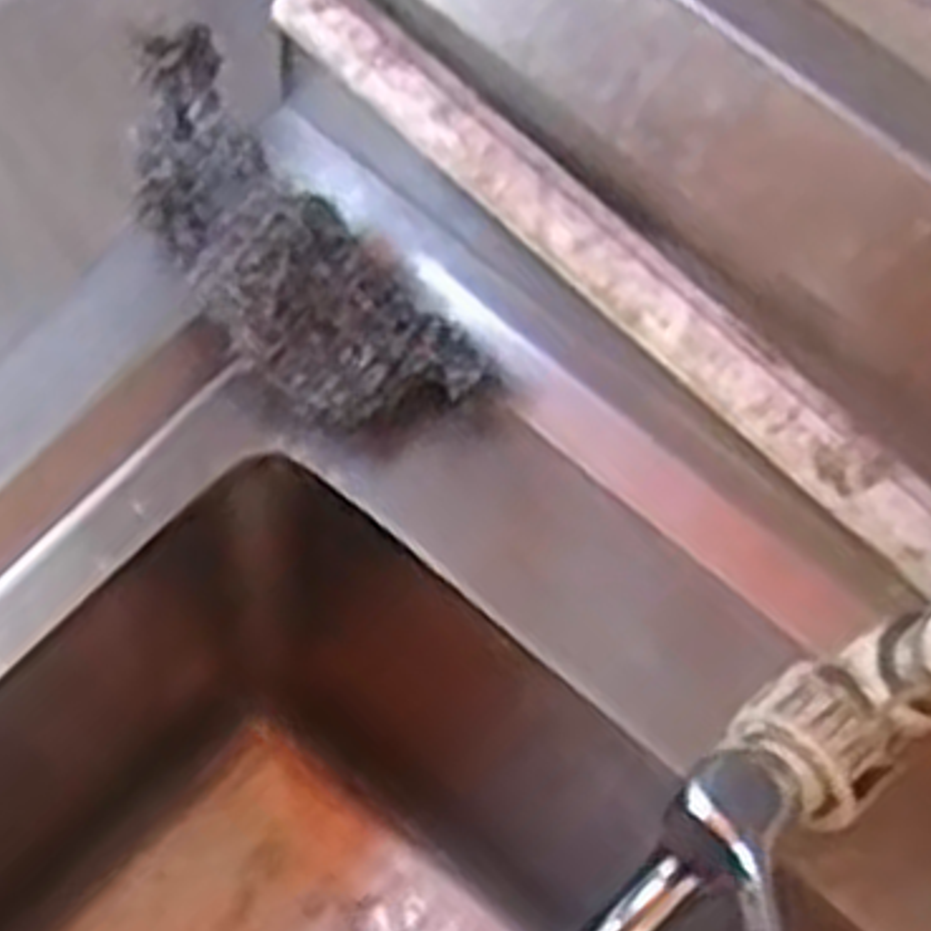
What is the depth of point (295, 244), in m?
0.534
